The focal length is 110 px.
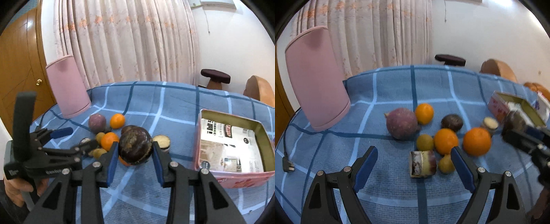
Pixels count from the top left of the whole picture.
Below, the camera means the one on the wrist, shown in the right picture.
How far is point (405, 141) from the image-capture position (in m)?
0.17

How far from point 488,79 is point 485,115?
0.17 m

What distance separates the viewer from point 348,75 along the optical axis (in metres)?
0.74

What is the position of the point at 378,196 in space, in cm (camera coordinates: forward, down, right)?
(10.1, 9.7, -4.4)

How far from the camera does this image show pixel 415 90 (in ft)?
0.85

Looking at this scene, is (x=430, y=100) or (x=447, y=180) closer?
(x=447, y=180)

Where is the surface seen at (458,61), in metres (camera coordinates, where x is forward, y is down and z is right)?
(1.604, -1.039, 0.829)

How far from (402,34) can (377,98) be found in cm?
133.1

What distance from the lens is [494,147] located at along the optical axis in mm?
148

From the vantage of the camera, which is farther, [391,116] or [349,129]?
[349,129]

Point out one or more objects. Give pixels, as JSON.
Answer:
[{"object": "pink cylinder", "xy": [315, 85]}]

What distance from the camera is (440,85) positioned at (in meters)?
0.27

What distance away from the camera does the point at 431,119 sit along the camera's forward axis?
19.1 cm

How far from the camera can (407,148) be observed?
0.16 m

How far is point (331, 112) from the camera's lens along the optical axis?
7.20 inches

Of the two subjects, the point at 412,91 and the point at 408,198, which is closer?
the point at 408,198

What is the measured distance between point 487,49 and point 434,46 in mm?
1231

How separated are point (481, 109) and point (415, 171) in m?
0.23
